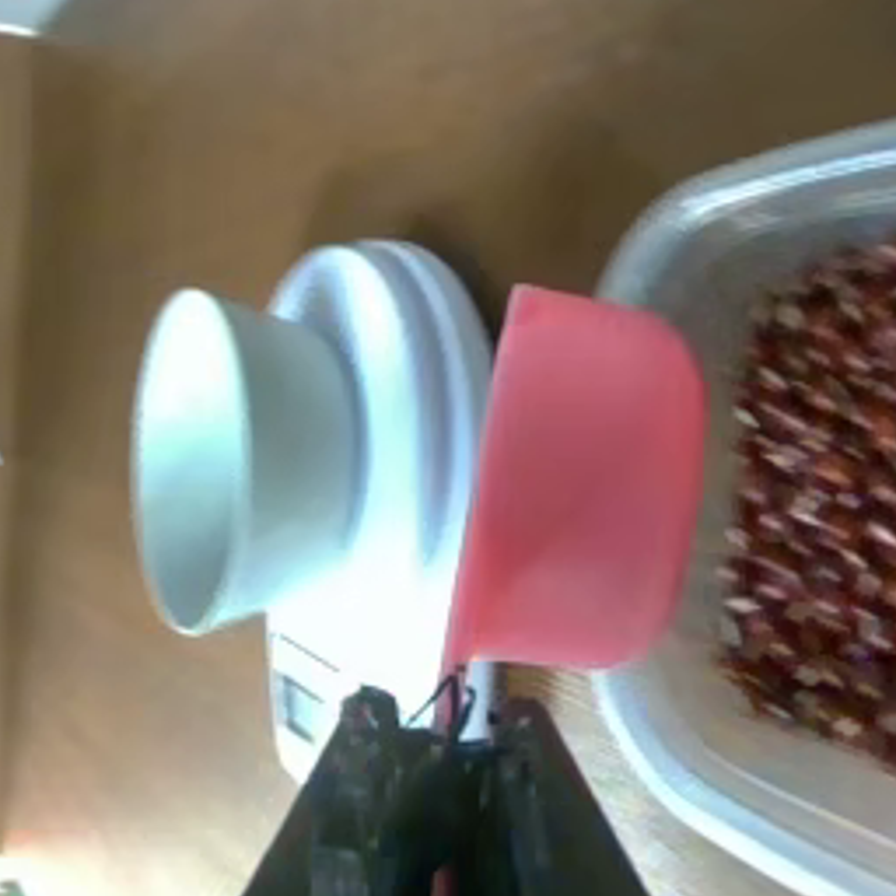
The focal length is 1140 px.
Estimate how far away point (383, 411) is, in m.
0.377
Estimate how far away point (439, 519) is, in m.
0.365
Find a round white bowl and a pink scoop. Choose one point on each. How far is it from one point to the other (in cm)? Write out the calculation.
Round white bowl: pixel (250, 390), depth ≈ 36.0 cm
Pink scoop: pixel (593, 442), depth ≈ 12.2 cm
Gap in the image plane ≈ 8.3 cm
Depth gap = 36.0 − 12.2 = 23.8 cm
Total distance = √(gap in the image plane² + depth gap²) = √(8.3² + 23.8²) = 25.2 cm
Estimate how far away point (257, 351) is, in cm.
37.2
